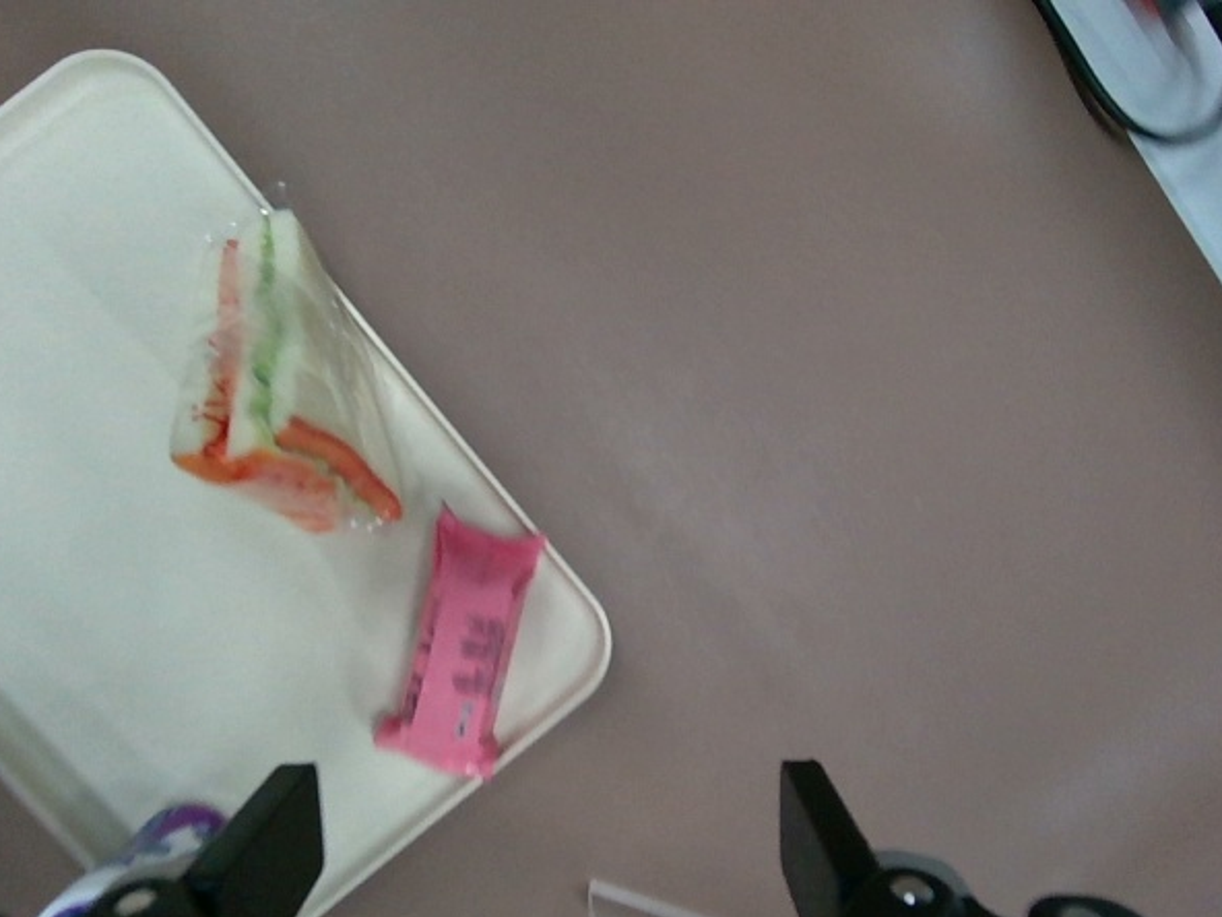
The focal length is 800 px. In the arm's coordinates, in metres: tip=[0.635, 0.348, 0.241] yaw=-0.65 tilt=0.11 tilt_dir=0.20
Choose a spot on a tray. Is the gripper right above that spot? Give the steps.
Tray: pixel (62, 414)
Going straight down, the gripper lands at: (555, 583)
Offset right in the image ≈ -0.233 m
Offset up in the image ≈ 0.089 m
Image right, in the arm's axes = (cos(yaw), sin(yaw)) = (cos(-0.65), sin(-0.65)) = (0.796, -0.605)
Image up, in the arm's axes = (-sin(yaw), cos(yaw)) = (0.605, 0.796)
Move = offset right × image right + offset up × image up = -0.233 × (0.796, -0.605) + 0.089 × (0.605, 0.796) = (-0.132, 0.212) m
Goal = tip + move = (0.635, 0.348) + (-0.132, 0.212) = (0.503, 0.560) m
Length of the move = √((-0.132)² + 0.212²) = 0.250 m
Lined up (within 0.02 m)? 0.250 ≥ 0.02, so no
